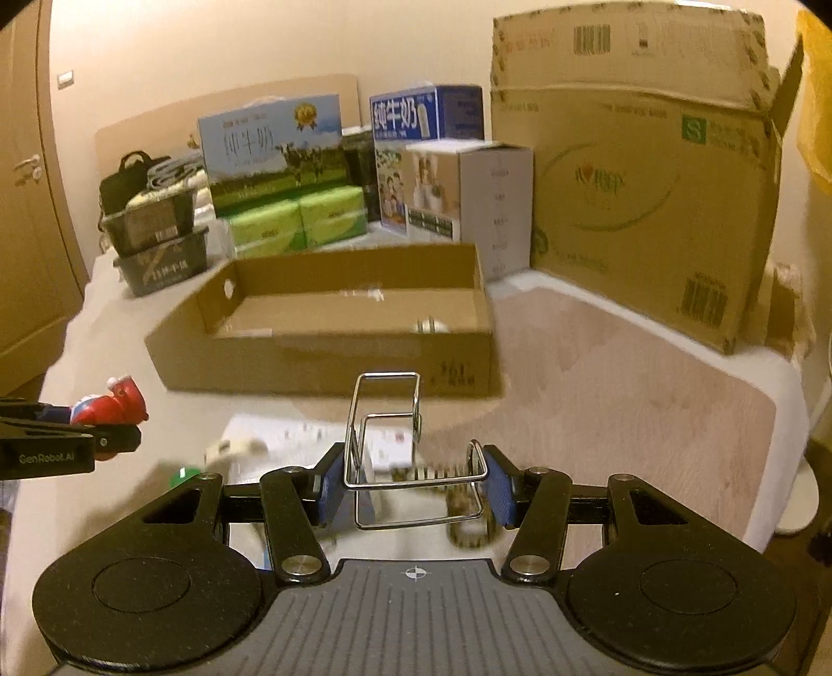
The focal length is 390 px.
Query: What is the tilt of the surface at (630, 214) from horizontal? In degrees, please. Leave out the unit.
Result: 90
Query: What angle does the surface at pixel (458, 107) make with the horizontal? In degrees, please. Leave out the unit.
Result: 89
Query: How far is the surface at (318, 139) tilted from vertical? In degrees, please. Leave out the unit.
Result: 0
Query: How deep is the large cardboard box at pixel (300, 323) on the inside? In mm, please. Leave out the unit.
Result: 63
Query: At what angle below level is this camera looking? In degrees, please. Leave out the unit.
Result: 32
